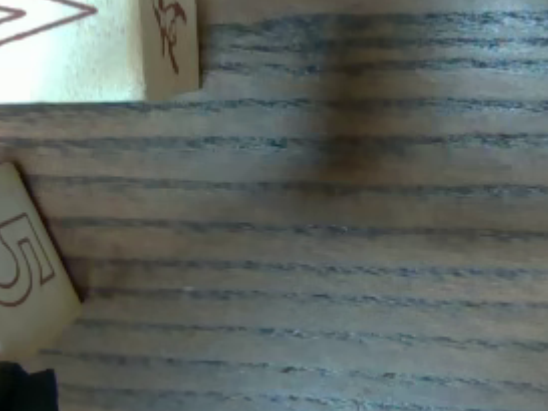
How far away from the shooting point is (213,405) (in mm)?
130

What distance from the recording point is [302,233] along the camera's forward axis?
12.0 cm

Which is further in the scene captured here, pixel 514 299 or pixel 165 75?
pixel 514 299

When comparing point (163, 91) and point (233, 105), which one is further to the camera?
point (233, 105)

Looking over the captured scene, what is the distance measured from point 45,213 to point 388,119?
6.6 centimetres

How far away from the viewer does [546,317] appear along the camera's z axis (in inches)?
4.58

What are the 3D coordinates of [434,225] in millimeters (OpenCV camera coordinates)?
(29, 4, 116)

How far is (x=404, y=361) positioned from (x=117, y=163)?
0.212 feet

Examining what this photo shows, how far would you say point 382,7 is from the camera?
109 mm

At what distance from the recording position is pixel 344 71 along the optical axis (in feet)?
0.37

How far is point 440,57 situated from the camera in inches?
4.30

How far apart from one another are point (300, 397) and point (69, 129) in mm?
66

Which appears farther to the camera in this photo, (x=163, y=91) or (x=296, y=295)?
(x=296, y=295)

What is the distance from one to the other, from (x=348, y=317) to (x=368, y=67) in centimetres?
4.6

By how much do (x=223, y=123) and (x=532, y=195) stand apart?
57 mm

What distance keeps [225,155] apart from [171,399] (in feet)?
0.16

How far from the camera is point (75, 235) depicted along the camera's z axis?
0.13m

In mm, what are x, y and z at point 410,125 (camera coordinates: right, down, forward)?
(24, -14, 113)

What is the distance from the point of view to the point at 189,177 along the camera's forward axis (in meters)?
0.12

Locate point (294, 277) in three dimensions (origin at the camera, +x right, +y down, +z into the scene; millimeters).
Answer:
(4, 13, 122)

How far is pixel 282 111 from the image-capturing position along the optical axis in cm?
11.6
